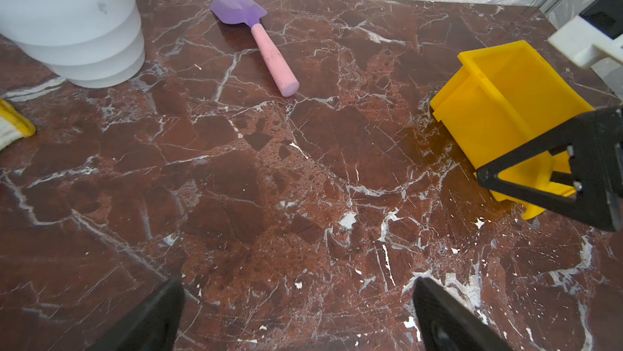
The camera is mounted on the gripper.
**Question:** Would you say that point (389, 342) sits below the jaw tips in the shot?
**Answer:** yes

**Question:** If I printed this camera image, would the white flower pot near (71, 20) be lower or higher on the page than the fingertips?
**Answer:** higher

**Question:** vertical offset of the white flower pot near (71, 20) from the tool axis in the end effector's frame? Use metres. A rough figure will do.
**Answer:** up 0.09

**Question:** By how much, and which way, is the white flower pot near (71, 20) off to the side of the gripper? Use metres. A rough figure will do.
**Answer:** left 0.19

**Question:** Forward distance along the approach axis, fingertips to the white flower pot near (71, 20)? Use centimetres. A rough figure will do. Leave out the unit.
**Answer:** 16

